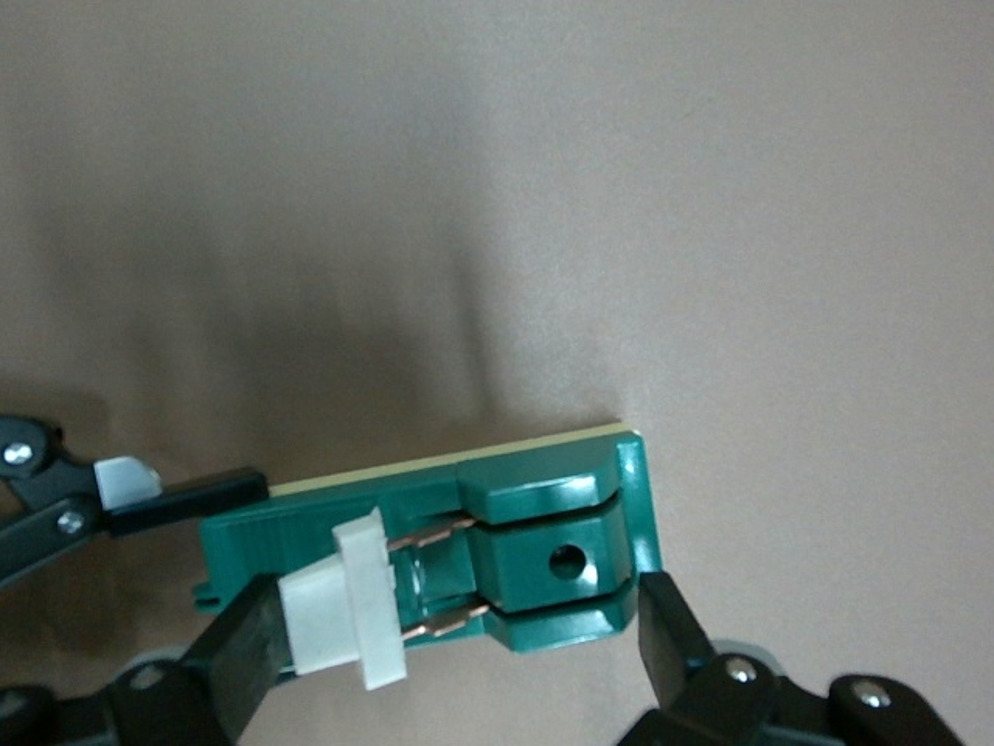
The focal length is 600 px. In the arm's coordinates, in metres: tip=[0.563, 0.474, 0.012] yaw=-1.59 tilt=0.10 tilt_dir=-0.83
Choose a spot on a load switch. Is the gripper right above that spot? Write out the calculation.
Load switch: at (466, 544)
Where the gripper would land: (461, 594)
Gap right in the picture ~ 0.002 m
Gap up in the picture ~ 0.017 m
Picture right, in the arm's axes = (cos(yaw), sin(yaw)) = (cos(-1.59), sin(-1.59)) = (-0.019, -1.000)
Picture up, in the arm's axes = (-sin(yaw), cos(yaw)) = (1.000, -0.019)
Move = gap right * picture right + gap up * picture up = 0.002 * (-0.019, -1.000) + 0.017 * (1.000, -0.019) = (0.017, -0.002) m
Target = tip + move = (0.563, 0.474) + (0.017, -0.002) = (0.580, 0.472) m
Distance to move = sqrt(0.017**2 + (-0.002)**2) = 0.017 m
Lined up (within 0.02 m)? 0.017 < 0.02, so yes
